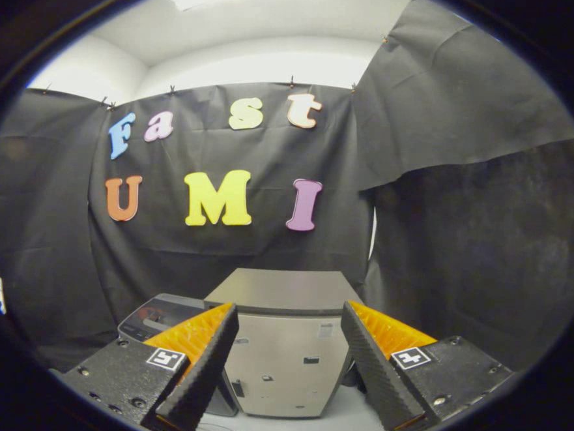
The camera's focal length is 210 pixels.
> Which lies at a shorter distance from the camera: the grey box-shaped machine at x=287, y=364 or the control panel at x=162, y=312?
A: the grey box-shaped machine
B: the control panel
A: the grey box-shaped machine
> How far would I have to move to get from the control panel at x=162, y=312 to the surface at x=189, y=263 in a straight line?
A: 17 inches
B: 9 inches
A: 17 inches
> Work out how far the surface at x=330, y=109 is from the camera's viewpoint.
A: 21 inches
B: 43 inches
B: 43 inches
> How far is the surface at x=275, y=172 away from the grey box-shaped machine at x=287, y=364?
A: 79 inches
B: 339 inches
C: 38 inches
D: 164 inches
C: 38 inches
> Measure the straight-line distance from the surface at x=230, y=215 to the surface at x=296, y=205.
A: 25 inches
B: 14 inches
B: 14 inches
